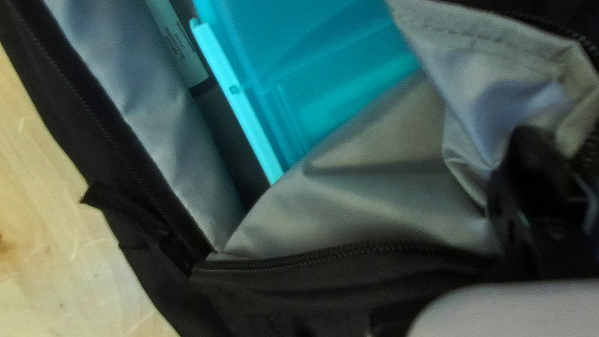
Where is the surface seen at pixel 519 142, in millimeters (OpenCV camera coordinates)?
(61, -7, 145)

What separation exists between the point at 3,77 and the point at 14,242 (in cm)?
9.1

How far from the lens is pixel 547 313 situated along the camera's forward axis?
74 millimetres

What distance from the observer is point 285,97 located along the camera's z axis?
0.704 ft

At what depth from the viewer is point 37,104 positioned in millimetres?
270

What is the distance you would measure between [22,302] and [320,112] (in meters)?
0.214

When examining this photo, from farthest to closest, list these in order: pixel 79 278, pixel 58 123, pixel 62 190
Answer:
pixel 79 278, pixel 62 190, pixel 58 123

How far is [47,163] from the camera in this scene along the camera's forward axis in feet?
0.956

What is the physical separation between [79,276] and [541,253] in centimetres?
28.4

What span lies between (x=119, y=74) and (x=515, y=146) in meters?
0.156

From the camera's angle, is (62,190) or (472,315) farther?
(62,190)

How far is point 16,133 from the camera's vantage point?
11.04 inches

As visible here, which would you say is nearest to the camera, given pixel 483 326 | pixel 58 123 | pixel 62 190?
pixel 483 326

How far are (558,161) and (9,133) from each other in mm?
257

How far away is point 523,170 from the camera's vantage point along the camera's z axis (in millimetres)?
138

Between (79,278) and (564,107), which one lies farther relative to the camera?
(79,278)

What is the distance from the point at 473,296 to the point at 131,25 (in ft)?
0.627

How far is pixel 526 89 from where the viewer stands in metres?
0.139

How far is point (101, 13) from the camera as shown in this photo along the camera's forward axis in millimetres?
218

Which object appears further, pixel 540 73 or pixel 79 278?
pixel 79 278

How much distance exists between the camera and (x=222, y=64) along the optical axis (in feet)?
0.665

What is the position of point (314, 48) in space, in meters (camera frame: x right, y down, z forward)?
(0.006, -0.047, 0.212)

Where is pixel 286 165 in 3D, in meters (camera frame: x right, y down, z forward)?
(-0.005, -0.001, 0.223)
